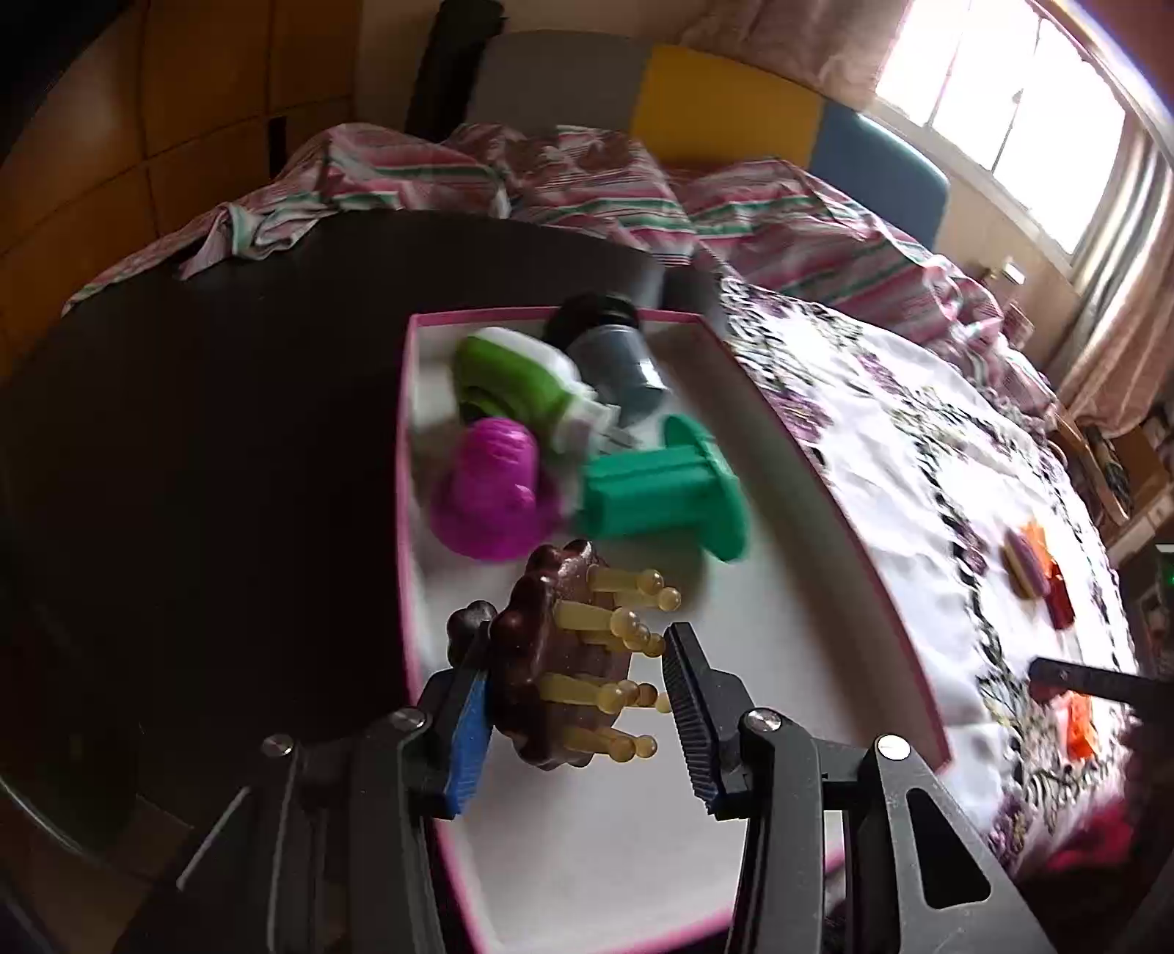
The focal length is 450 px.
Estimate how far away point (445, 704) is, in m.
0.078
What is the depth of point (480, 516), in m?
0.175
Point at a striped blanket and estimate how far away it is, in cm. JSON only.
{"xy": [588, 191], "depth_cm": 53.8}
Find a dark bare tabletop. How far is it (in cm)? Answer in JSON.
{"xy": [221, 441], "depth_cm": 19.7}
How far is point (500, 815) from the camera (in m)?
0.123
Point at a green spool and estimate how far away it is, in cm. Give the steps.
Pixel: (661, 496)
Edge pixels: (583, 468), (744, 495)
Apparent span = √((744 − 583)² + (495 − 468)²) = 163 px
Real span ≈ 6.6 cm
Distance = focal length × real span ÷ apparent span = 450 × 6.6 ÷ 163 = 18.2 cm
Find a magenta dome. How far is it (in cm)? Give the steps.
Pixel: (492, 489)
Edge pixels: (465, 429), (509, 561)
Apparent span = √((509 − 465)² + (561 − 429)²) = 139 px
Real span ≈ 5.6 cm
Distance = focal length × real span ÷ apparent span = 450 × 5.6 ÷ 139 = 18.1 cm
